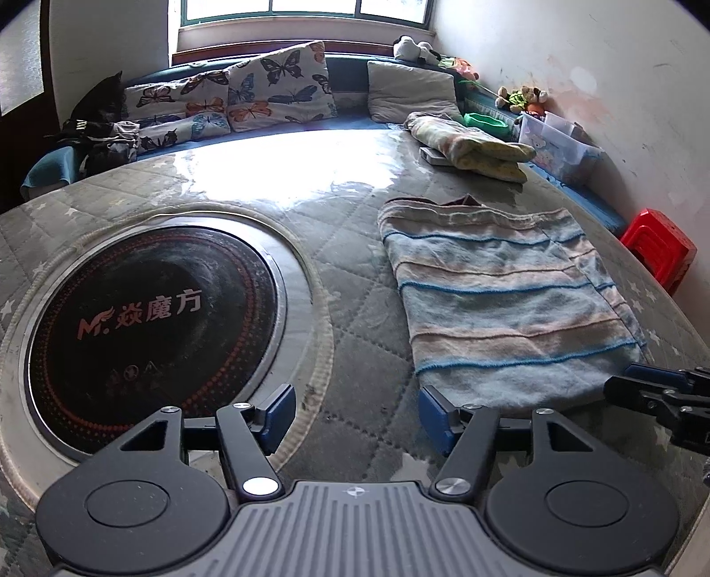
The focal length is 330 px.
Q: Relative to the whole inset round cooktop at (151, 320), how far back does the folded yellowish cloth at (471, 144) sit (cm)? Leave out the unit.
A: 18.5
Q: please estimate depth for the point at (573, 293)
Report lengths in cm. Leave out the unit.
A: 22.5
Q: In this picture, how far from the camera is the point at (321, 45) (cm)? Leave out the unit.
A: 136.8
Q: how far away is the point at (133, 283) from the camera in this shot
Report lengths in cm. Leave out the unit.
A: 23.3
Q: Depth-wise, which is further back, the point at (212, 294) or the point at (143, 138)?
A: point at (143, 138)
